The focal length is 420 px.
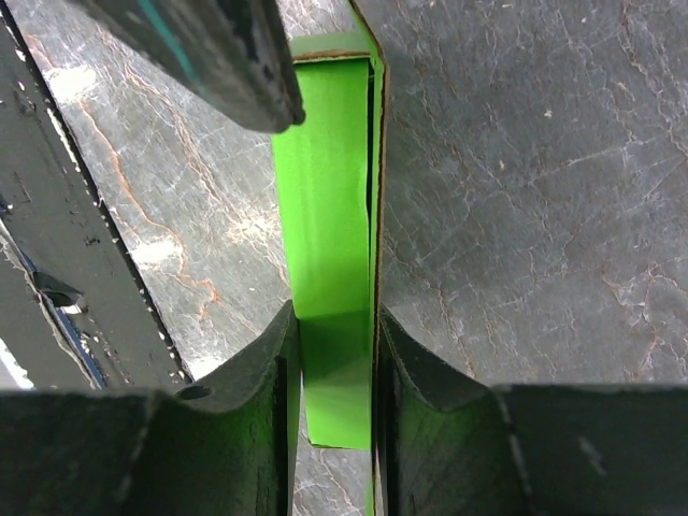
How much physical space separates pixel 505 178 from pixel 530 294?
5.8cm

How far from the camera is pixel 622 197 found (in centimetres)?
17.7

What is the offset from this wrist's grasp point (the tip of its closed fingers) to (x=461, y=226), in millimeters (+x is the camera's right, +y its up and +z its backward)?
(57, 33, -44)

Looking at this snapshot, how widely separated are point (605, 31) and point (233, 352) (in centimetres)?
23.2

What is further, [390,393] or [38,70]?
[38,70]

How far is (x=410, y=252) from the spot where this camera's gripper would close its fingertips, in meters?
0.067

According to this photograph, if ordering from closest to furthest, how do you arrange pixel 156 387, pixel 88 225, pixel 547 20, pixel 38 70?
pixel 547 20 → pixel 38 70 → pixel 88 225 → pixel 156 387

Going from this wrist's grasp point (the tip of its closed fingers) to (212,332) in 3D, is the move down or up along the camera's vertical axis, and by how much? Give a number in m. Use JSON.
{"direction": "down", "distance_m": 0.025}

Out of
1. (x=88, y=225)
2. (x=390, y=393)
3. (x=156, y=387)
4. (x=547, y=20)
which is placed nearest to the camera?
(x=390, y=393)

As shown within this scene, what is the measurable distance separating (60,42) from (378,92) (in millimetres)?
182

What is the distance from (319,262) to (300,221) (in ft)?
0.043

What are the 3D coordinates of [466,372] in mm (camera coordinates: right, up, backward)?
(66, -61, -224)

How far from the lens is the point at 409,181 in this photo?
189 mm

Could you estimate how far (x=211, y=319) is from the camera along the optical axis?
23.9 centimetres

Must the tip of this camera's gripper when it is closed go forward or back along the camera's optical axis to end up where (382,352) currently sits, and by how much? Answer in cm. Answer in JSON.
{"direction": "back", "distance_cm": 4.5}

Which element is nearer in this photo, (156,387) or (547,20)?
(547,20)

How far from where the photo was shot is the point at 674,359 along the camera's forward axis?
0.660ft

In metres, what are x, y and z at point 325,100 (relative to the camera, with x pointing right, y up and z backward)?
(-0.004, 0.034, -0.091)

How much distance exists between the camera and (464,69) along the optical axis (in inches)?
6.61

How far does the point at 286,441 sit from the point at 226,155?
0.145 m

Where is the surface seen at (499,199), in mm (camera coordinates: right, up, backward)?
(70, 26, -186)

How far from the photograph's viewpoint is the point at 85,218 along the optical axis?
8.88 inches

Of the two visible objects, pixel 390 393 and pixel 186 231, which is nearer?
pixel 390 393

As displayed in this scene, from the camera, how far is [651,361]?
204 millimetres

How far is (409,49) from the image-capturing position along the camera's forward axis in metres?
0.169

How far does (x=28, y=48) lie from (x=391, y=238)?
192 mm

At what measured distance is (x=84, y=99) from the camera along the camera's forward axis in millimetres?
200
